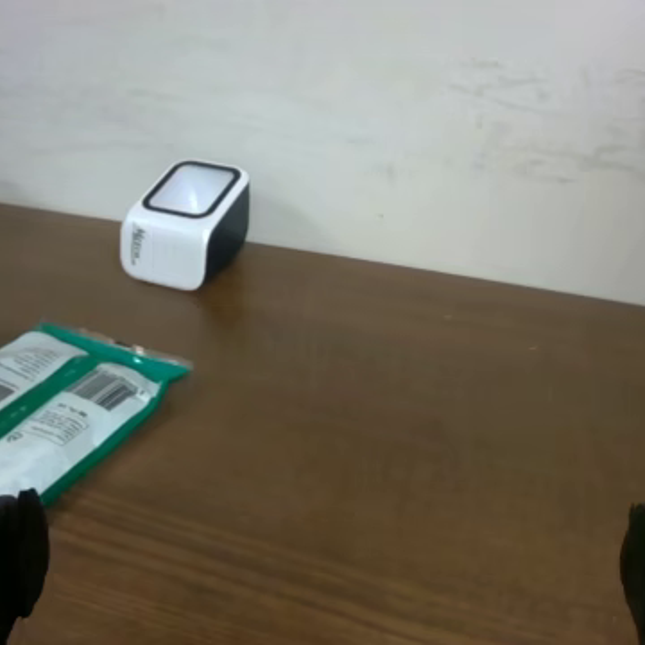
**distance from fingertips to the barcode at (104, 387)?
Options: 66 centimeters | 15 centimeters | 138 centimeters | 31 centimeters**
31 centimeters

